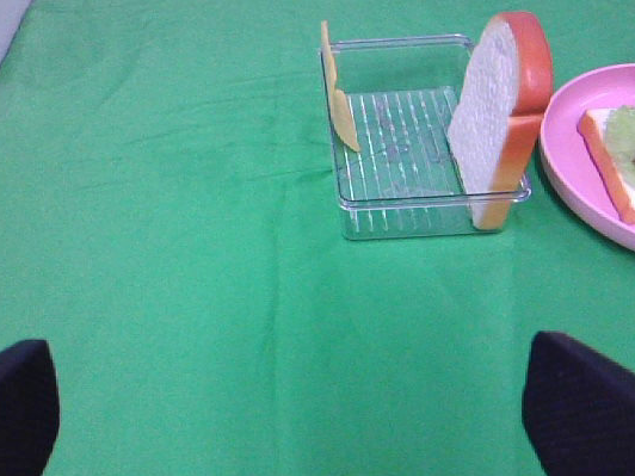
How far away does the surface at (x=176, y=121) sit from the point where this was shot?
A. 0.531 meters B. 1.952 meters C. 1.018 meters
A. 0.531 meters
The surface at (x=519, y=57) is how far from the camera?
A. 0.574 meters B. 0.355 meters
B. 0.355 meters
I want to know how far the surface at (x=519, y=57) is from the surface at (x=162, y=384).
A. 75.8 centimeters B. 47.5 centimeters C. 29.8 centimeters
C. 29.8 centimeters
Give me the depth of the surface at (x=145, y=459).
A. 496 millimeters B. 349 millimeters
B. 349 millimeters
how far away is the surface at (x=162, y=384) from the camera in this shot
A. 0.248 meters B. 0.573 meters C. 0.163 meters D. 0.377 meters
D. 0.377 meters
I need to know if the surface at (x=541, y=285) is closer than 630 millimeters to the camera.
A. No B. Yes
B. Yes
